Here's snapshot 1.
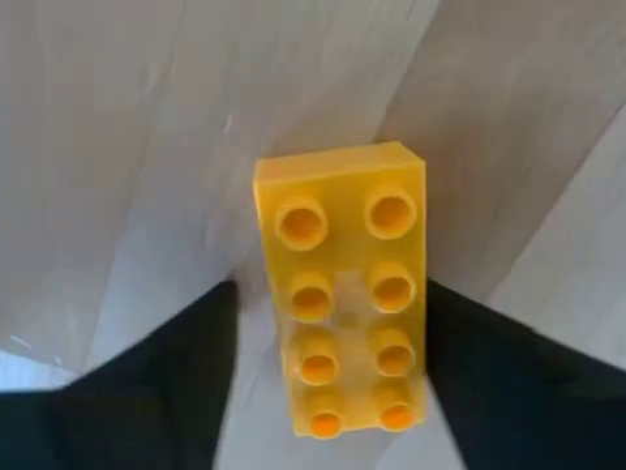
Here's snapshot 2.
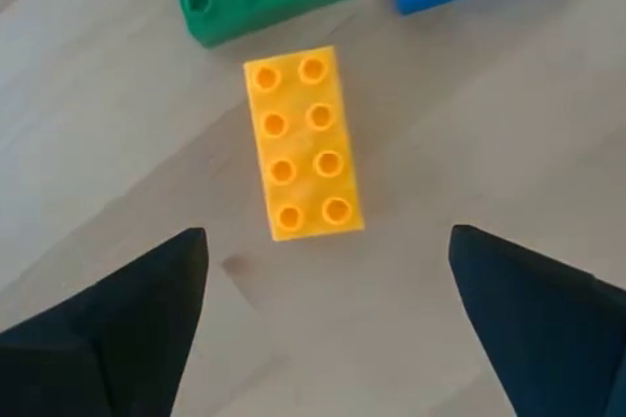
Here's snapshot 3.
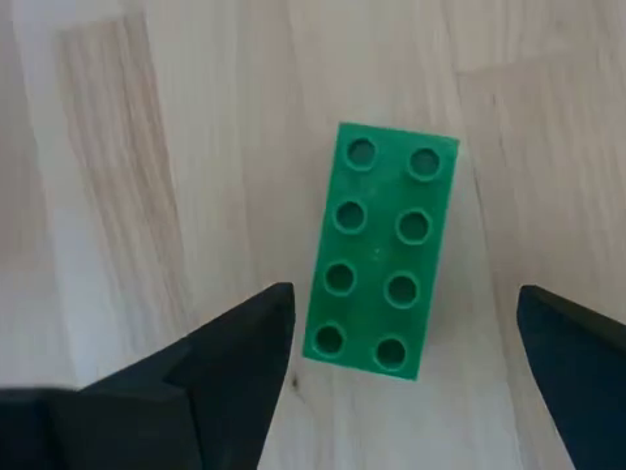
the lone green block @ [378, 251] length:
6.1 cm
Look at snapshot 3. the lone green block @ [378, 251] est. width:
3.0 cm
